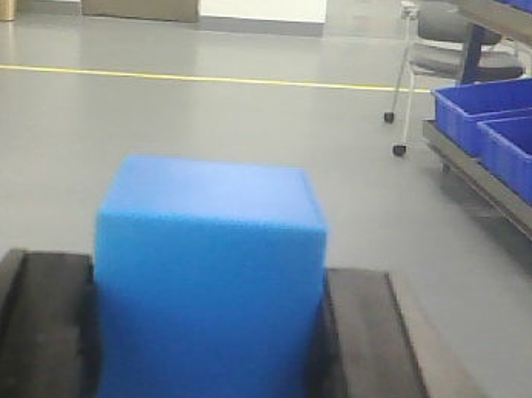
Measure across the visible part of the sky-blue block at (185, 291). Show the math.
Actual size: about 3.1 cm
Edges: (97, 285), (319, 302)
Size in pixels = sqrt((319 - 97)^2 + (302 - 285)^2) = 223 px
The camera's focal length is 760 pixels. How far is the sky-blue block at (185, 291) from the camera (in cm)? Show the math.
Depth = focal length * actual size / size in pixels = 760 * 3.1 / 223 = 10.6 cm
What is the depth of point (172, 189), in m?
0.111
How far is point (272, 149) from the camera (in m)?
3.207
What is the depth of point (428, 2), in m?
3.343
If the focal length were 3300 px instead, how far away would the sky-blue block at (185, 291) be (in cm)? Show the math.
Depth = focal length * actual size / size in pixels = 3300 * 3.1 / 223 = 45.9 cm
